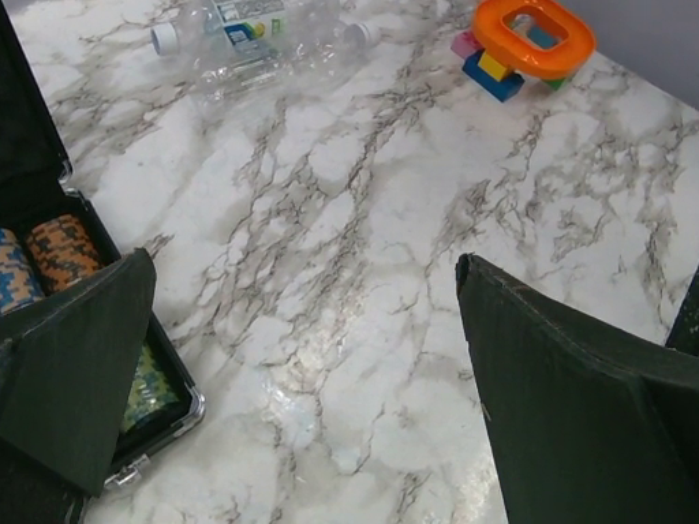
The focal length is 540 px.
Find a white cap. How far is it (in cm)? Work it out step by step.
Location: (365, 36)
Edge pixels: (343, 36), (380, 36)
Apparent size = 380 - 343 = 37 px
Actual size: about 4.2 cm
Distance = focal length * actual size / apparent size = 540 * 4.2 / 37 = 61.3 cm
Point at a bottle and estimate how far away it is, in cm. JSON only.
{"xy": [219, 19], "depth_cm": 51.8}
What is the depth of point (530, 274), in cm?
48.0
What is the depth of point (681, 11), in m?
0.643
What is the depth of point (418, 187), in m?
0.516
